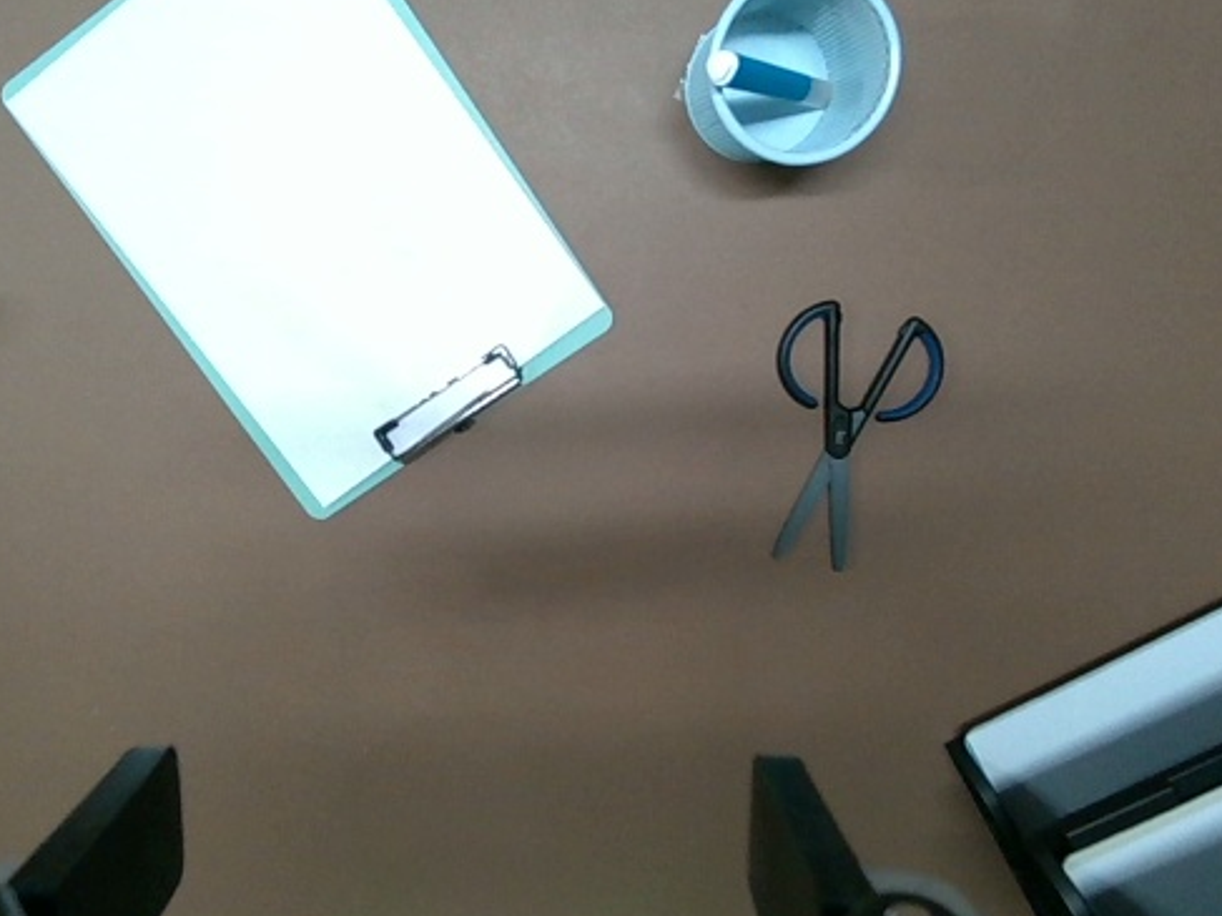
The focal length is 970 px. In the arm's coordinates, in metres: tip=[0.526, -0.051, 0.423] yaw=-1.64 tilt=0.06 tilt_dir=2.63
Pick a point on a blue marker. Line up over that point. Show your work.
Blue marker: pixel (779, 79)
Where the gripper would land: (532, 404)
Gap right in the image ≈ 0.125 m
Gap up in the image ≈ 0.173 m
Image right, in the arm's axes = (cos(yaw), sin(yaw)) = (cos(-1.64), sin(-1.64)) = (-0.069, -0.998)
Image up, in the arm's axes = (-sin(yaw), cos(yaw)) = (0.998, -0.069)
Move = gap right * image right + gap up * image up = 0.125 * (-0.069, -0.998) + 0.173 * (0.998, -0.069) = (0.164, -0.137) m
Goal = tip + move = (0.526, -0.051) + (0.164, -0.137) = (0.690, -0.188) m
Length of the move = sqrt(0.164^2 + (-0.137)^2) = 0.214 m
Lined up before moving (within 0.02 m)? 0.214 >= 0.02, so no
